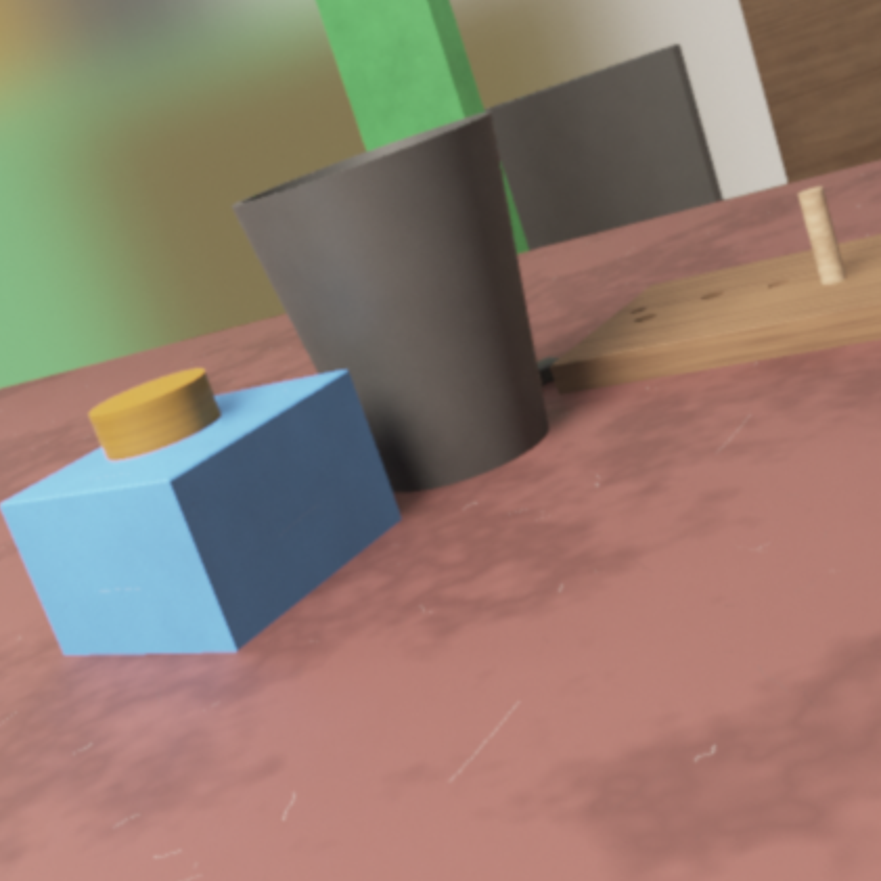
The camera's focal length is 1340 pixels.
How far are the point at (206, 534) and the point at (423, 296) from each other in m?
about 0.11m
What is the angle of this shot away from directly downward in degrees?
about 76°
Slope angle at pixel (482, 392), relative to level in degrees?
about 83°
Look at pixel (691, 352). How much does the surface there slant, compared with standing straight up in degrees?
about 1°
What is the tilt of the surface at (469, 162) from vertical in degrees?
about 7°
